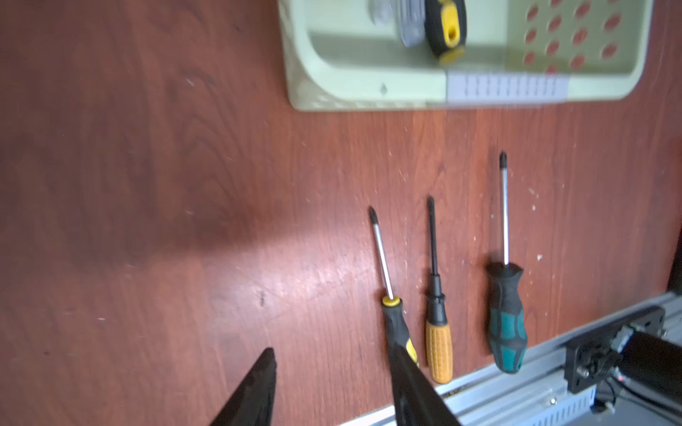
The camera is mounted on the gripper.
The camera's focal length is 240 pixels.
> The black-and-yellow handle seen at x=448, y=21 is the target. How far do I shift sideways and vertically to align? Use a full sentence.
The planar move that aligns the end effector with the black-and-yellow handle seen at x=448, y=21 is 7.7 centimetres right and 12.6 centimetres up.
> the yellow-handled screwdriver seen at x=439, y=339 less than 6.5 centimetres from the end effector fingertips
no
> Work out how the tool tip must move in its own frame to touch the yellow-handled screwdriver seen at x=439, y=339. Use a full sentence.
The hand-frame displacement from the fingertips to the yellow-handled screwdriver seen at x=439, y=339 is 9.1 centimetres right, 10.1 centimetres down and 8.1 centimetres forward.
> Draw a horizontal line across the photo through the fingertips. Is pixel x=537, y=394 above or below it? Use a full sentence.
In the photo, pixel x=537, y=394 is below the fingertips.
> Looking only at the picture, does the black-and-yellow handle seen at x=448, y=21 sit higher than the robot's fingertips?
Yes.
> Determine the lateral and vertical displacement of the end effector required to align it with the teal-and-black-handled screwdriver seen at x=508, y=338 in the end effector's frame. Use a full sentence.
Aligning the claw with the teal-and-black-handled screwdriver seen at x=508, y=338 in the gripper's own frame takes 16.4 centimetres right and 11.4 centimetres down.
